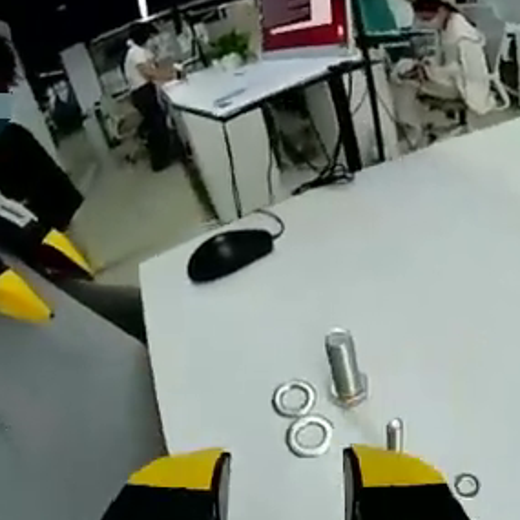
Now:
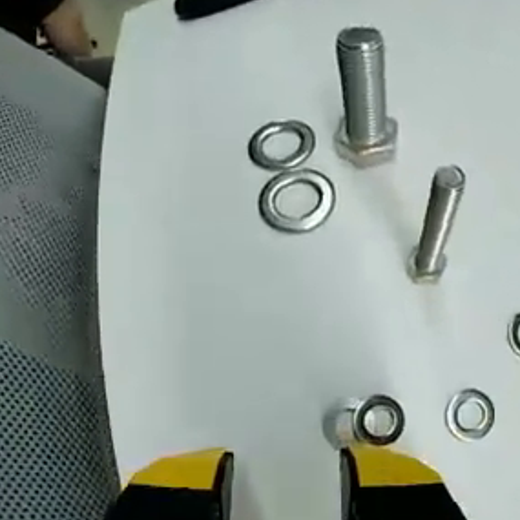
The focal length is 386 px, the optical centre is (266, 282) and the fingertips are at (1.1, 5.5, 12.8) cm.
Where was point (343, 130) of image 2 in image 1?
[333, 387]
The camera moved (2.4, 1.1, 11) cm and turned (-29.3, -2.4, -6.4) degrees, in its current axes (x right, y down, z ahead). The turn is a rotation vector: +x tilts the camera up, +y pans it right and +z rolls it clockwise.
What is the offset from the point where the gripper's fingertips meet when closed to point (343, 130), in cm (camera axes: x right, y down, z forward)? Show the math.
Same point in image 1: (333, 387)
Lens distortion: too large to triangulate
Depth ≈ 17.8 cm
Right of the camera ≈ 3.8 cm
Down from the camera ≈ -7.5 cm
From the fingertips = (right, down, depth) − fingertips = (3.8, -7.5, 17.8) − (1.1, 5.5, 12.8) = (2.7, -13.0, 5.0) cm
Between the fingers? no
